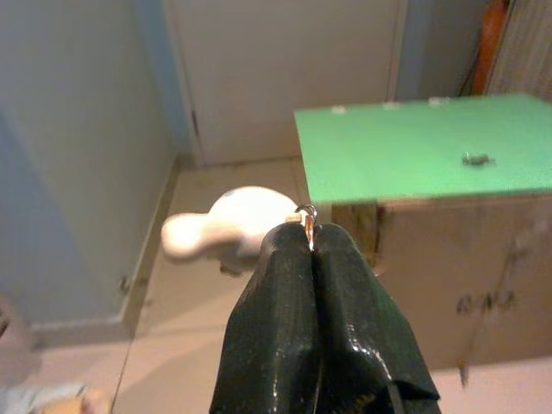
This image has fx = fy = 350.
1. Depth reading at the white keychain charm near <226, 223>?
[1] 91.4 centimeters [2] 21.8 centimeters [3] 10.6 centimeters [4] 44.6 centimeters
[3] 10.6 centimeters
2. Out of the spot at pixel <348, 162> and the spot at pixel <160, 345>, which is closer in?
[1] the spot at pixel <348, 162> [2] the spot at pixel <160, 345>
[1] the spot at pixel <348, 162>
3. Give me the depth of the spot at pixel <125, 294>.
[1] 336.9 centimeters [2] 176.3 centimeters [3] 92.3 centimeters [4] 643.7 centimeters
[3] 92.3 centimeters
4. Is the spot at pixel <103, 266> at a shallower depth than the spot at pixel <523, 232>?
[1] No [2] Yes
[1] No
